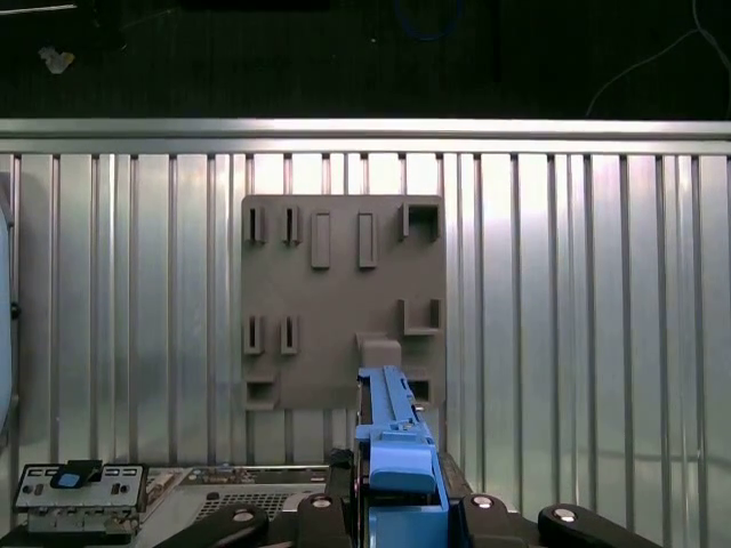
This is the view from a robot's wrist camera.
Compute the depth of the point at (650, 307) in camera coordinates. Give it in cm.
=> 47.9 cm
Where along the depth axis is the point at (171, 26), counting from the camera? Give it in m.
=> 1.267 m
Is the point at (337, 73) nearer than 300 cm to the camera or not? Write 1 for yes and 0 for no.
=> 1
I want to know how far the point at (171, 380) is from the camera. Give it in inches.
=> 18.1 in
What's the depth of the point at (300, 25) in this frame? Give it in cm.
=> 127.9 cm
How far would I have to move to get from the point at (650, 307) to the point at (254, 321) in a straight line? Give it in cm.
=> 41.6 cm
